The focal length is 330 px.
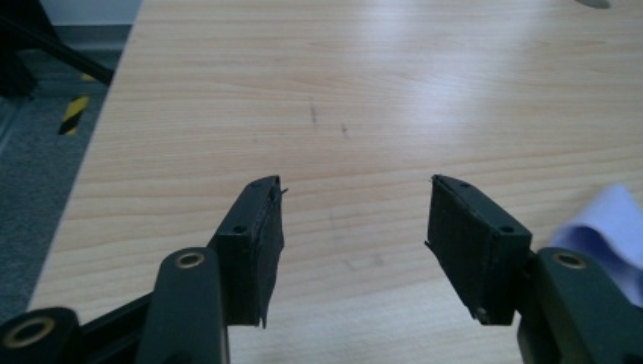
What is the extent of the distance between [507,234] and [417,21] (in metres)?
0.342

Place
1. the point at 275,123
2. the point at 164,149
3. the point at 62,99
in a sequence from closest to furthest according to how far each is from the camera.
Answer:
the point at 164,149, the point at 275,123, the point at 62,99

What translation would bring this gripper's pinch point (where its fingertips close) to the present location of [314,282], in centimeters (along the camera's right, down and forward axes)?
(-1.3, 4.3, 5.3)

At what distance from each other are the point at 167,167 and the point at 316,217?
9.9 cm

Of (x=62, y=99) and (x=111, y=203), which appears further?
(x=62, y=99)

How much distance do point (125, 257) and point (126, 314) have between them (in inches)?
4.81

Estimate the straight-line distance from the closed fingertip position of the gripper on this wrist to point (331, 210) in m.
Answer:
0.082

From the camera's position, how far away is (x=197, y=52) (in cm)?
28.8

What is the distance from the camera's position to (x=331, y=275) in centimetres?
16.9

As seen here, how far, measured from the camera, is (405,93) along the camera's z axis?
0.271m

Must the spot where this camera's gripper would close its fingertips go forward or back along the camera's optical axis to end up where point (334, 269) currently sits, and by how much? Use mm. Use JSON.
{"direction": "forward", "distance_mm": 58}

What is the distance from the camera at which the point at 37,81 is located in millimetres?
1219

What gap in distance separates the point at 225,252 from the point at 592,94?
0.351 m

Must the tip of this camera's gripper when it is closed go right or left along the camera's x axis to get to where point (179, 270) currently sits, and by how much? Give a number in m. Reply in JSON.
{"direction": "left", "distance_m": 0.037}

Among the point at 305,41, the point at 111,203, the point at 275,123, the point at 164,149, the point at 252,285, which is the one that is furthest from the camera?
the point at 305,41

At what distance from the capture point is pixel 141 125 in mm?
227

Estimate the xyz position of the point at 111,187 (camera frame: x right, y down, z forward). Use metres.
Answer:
(-0.125, 0.003, 0.194)

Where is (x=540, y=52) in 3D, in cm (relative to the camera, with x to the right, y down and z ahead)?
(22.1, -13.1, 32.9)

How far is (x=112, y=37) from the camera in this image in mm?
1278

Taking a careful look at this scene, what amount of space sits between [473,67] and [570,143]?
0.350ft

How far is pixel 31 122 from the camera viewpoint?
1084mm

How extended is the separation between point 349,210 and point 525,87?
0.214 metres

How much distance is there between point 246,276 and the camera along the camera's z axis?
7.3 cm

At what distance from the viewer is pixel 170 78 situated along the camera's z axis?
0.262 meters

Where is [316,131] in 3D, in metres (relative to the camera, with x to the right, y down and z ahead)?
(-0.004, -0.036, 0.235)

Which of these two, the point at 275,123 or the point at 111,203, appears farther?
the point at 275,123

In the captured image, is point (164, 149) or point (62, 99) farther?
point (62, 99)
